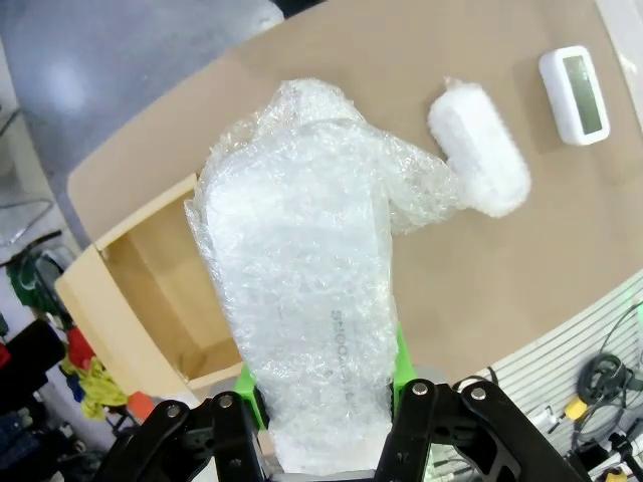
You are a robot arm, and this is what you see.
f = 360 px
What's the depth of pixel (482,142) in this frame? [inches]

14.5

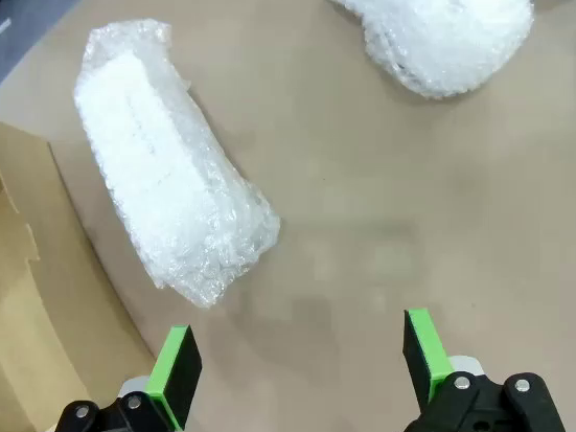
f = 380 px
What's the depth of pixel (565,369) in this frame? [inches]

8.1

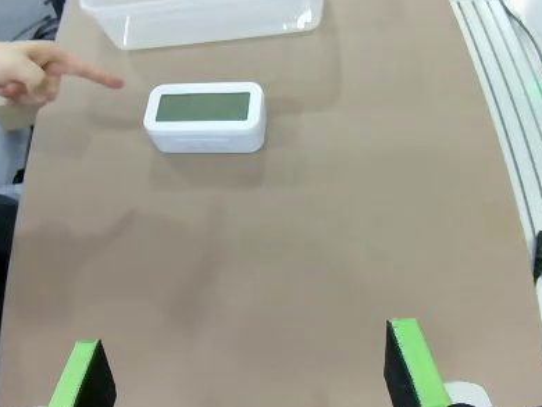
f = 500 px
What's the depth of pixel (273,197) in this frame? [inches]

22.0

